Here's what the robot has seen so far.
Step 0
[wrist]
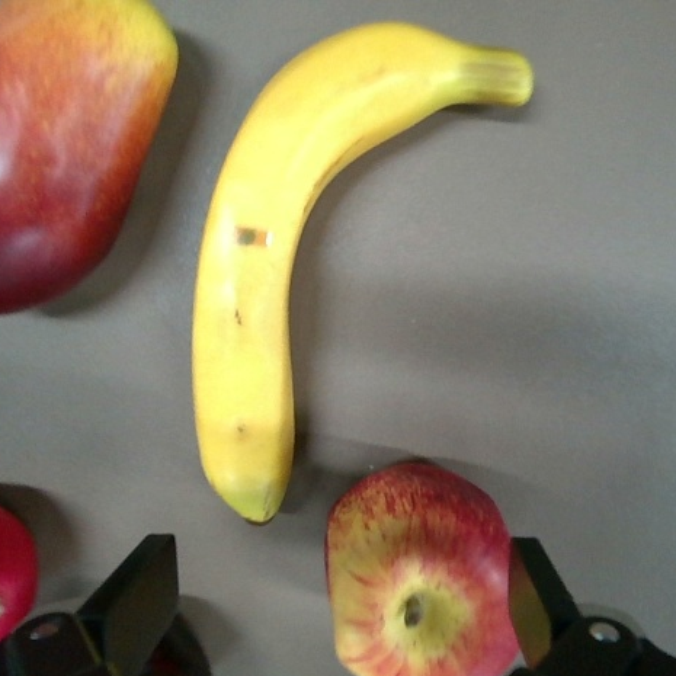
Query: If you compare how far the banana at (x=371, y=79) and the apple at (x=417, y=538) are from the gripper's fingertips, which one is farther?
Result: banana
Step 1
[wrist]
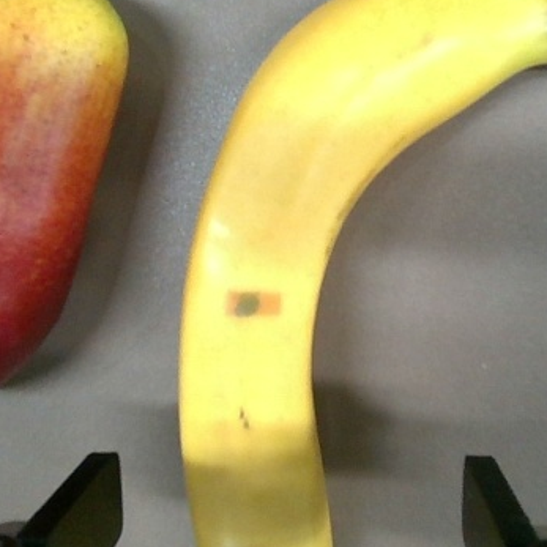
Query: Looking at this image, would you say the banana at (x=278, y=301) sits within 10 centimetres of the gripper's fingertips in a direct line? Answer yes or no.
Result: Yes.
